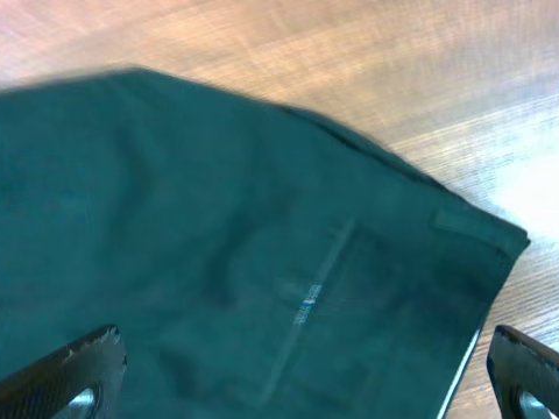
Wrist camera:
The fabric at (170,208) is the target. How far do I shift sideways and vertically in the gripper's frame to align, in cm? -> 8.8 cm to the left, 3.3 cm down.
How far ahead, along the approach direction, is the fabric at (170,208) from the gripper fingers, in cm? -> 14.6 cm.
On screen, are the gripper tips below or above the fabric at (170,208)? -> Below.
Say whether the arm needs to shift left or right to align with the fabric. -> Left.
